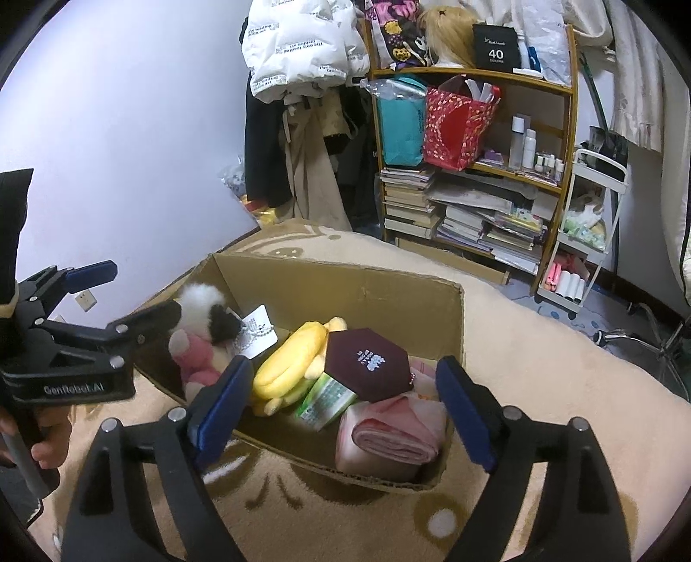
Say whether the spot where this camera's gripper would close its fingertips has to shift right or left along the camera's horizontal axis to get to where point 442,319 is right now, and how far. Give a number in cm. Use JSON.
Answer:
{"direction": "right", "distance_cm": 8.0}

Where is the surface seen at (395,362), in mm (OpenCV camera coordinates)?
(37, 55, 187)

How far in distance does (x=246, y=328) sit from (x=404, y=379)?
0.138 m

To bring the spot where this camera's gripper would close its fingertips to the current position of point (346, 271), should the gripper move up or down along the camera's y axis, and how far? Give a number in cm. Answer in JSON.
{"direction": "up", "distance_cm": 4.9}

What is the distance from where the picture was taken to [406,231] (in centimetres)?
103.4

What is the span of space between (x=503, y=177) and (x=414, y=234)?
42.2 cm

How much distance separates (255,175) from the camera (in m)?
0.951

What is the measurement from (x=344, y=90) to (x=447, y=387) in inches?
43.65

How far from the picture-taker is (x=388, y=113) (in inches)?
28.59

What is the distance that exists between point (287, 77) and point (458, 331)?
74.9 cm

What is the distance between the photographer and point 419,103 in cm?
65.7

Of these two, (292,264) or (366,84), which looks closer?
(292,264)

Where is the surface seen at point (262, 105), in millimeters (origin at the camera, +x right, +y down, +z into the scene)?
(-304, -667, 780)

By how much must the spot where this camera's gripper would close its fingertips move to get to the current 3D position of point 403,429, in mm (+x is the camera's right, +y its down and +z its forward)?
(27, 33, -16)

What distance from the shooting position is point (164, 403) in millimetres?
245

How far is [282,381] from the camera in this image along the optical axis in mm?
193

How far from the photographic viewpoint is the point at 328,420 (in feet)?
0.630

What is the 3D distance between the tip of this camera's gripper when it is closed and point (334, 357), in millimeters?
49

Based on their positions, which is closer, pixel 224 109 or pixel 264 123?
pixel 264 123

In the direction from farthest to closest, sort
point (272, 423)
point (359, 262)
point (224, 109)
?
point (224, 109) > point (359, 262) > point (272, 423)

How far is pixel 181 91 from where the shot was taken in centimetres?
73.0

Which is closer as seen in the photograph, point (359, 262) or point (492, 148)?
point (359, 262)

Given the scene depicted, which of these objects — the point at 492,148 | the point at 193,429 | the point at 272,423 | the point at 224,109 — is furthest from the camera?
the point at 224,109

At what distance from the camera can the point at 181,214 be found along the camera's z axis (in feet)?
3.261

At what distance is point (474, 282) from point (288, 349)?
0.284 meters

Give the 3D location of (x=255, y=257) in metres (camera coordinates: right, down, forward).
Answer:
(-0.084, -0.028, 0.237)

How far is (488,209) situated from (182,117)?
1.272m
